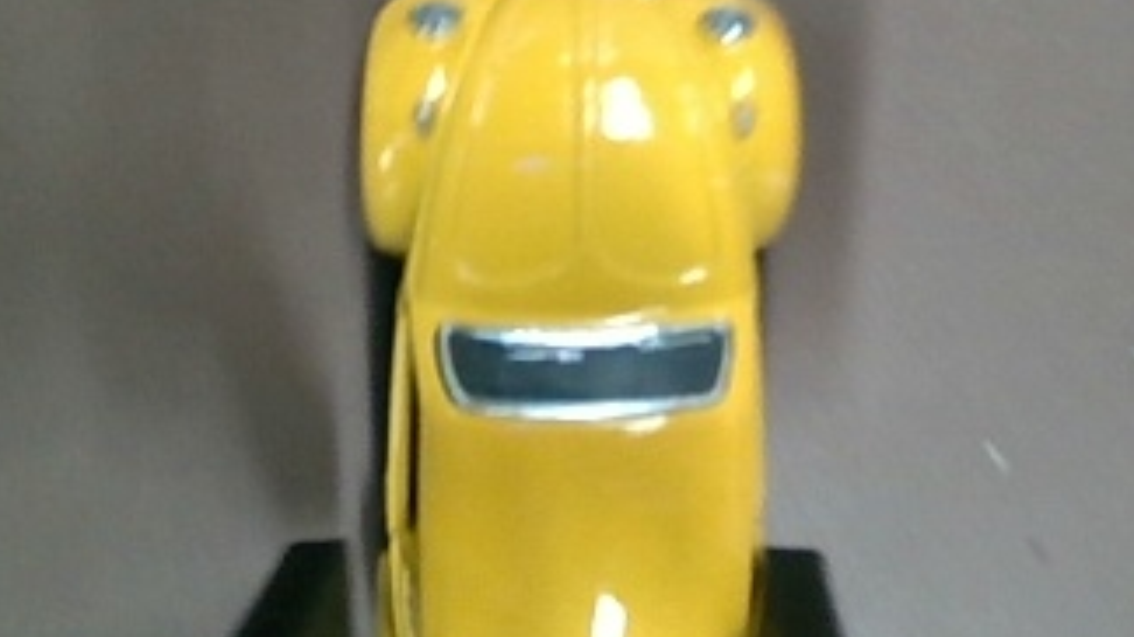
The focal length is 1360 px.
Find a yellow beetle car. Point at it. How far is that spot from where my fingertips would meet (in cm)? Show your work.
Where the fingertips would meet: at (560, 621), depth: about 16.4 cm
Yellow beetle car: at (582, 131), depth: about 13.1 cm
Forward = object depth - fingertip depth = 13.1 - 16.4 = -3.3 cm
Right of the fingertips: about 0.4 cm
Down from the fingertips: about -5.9 cm
Straight-line distance = sqrt(forward^2 + right^2 + down^2) = sqrt((-3.3)^2 + 0.4^2 + (-5.9)^2) = 6.8 cm
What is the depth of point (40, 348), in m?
0.156
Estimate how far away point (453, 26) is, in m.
0.136
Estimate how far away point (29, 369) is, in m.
0.156
